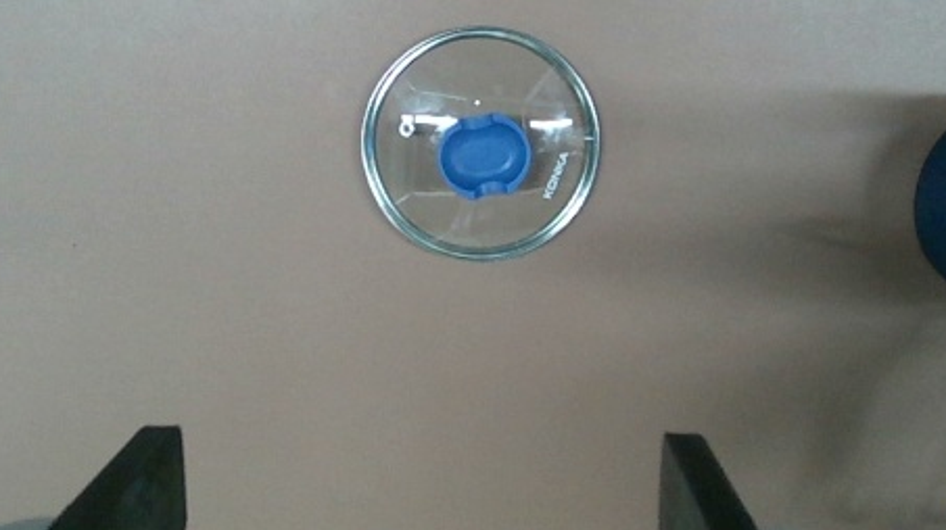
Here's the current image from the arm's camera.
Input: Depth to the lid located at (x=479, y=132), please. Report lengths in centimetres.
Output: ~55.0 centimetres
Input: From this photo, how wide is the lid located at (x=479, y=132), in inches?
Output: ~6.9 inches
